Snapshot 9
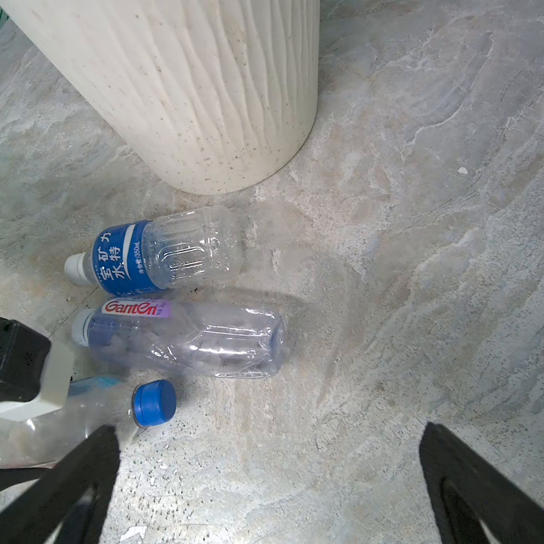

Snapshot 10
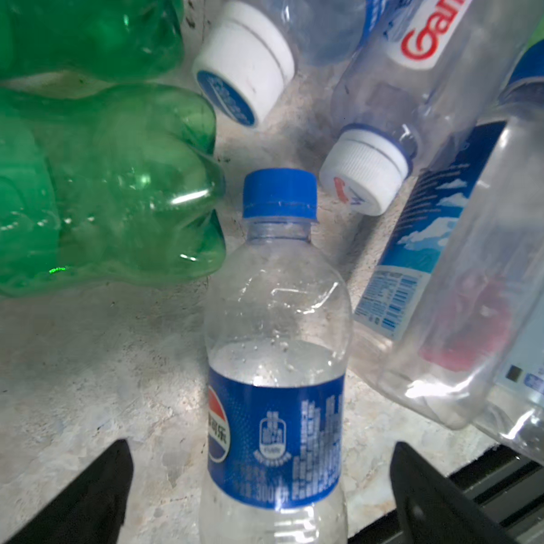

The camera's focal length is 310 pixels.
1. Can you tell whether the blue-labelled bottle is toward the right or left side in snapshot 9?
left
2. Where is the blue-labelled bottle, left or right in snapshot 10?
right
